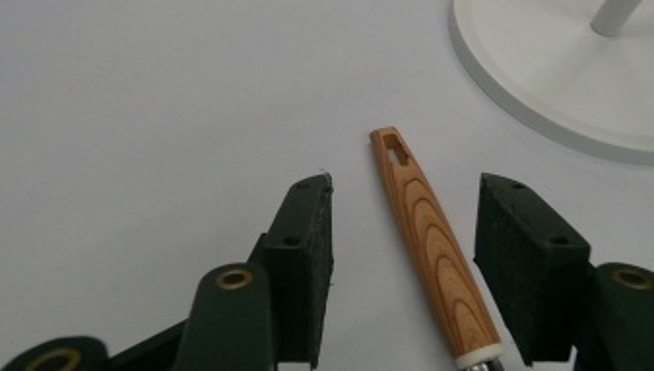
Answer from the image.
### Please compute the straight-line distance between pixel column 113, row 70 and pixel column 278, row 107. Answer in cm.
Straight line: 9.8cm.

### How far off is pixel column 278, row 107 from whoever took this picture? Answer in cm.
23.7cm, roughly.

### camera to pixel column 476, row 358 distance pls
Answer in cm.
Roughly 15.5cm from the viewpoint.

